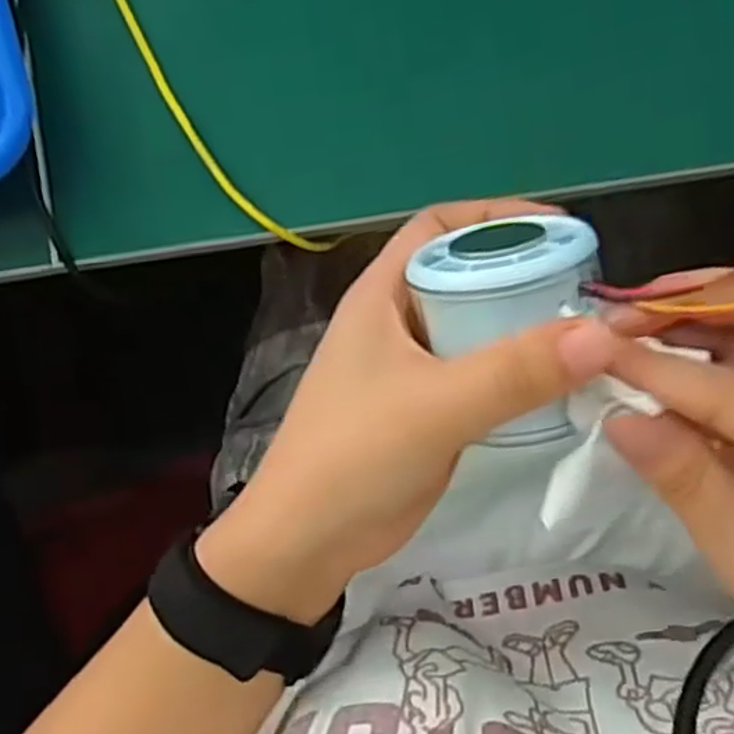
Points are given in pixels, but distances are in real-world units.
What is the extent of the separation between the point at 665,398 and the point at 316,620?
13.7cm

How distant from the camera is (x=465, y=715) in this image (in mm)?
266

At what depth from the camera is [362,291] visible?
274 millimetres

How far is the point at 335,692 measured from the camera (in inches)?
11.31

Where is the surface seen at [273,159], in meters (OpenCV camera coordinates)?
(-0.048, -0.104, 0.424)

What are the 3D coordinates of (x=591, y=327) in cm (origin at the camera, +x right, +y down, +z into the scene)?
(6.0, -1.1, 23.1)

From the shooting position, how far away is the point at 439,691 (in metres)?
0.275

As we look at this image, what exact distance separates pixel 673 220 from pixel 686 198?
0.014 metres

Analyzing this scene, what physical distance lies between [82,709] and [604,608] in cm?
20.1

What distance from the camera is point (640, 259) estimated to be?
48.7 centimetres

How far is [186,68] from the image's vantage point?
39.4 cm

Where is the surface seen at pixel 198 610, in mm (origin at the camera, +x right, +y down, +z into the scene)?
(-55, 79, 272)

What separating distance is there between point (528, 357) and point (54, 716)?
222mm

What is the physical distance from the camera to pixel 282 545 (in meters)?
0.265

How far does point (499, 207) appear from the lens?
0.288 metres

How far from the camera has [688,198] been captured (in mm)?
481
